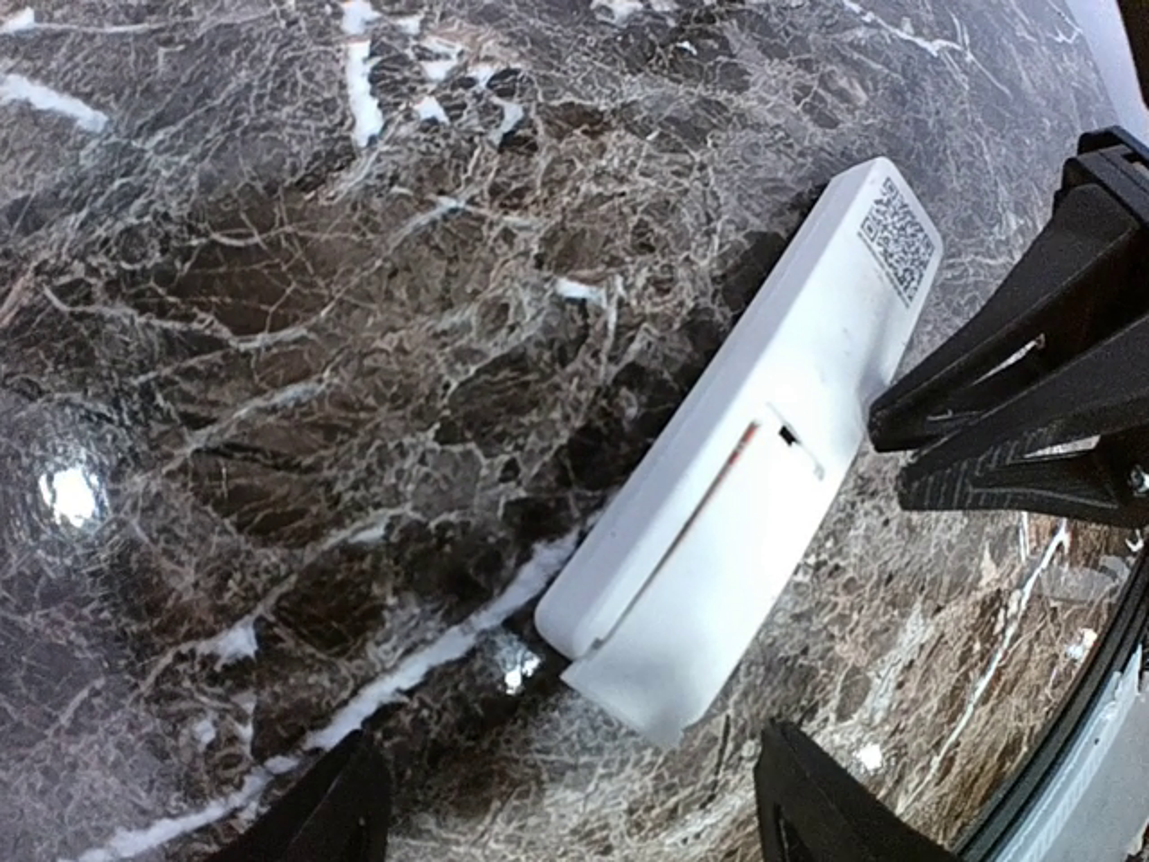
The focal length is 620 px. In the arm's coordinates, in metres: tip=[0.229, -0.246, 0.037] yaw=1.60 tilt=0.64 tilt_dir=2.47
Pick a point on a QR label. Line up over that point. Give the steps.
QR label: at (894, 237)
Where the gripper would land: (519, 709)
Offset right in the image ≈ 0.095 m
Offset up in the image ≈ 0.104 m
Image right, in the arm's axes = (cos(yaw), sin(yaw)) = (cos(1.60), sin(1.60)) = (-0.029, 1.000)
Image up, in the arm's axes = (-sin(yaw), cos(yaw)) = (-1.000, -0.029)
Move = offset right × image right + offset up × image up = 0.095 × (-0.029, 1.000) + 0.104 × (-1.000, -0.029) = (-0.107, 0.092) m
Target = tip + move = (0.229, -0.246) + (-0.107, 0.092) = (0.122, -0.154) m
Length of the move = √((-0.107)² + 0.092²) = 0.141 m
Already lined up (within 0.02 m)? 0.141 ≥ 0.02, so no
